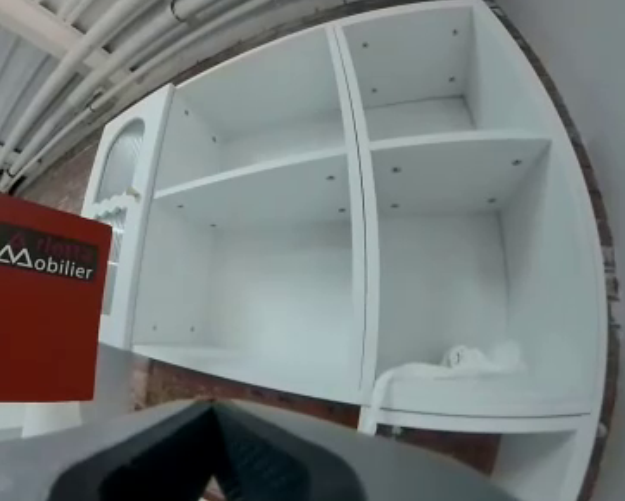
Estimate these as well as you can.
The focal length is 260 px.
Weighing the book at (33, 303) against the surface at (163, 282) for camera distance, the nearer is the book at (33, 303).
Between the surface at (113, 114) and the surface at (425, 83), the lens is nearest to the surface at (425, 83).
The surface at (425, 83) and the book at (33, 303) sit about 845 millimetres from each other.
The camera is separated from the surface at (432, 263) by 532 millimetres.
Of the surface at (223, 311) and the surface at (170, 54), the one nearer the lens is the surface at (223, 311).
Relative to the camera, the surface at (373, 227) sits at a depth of 337 millimetres.
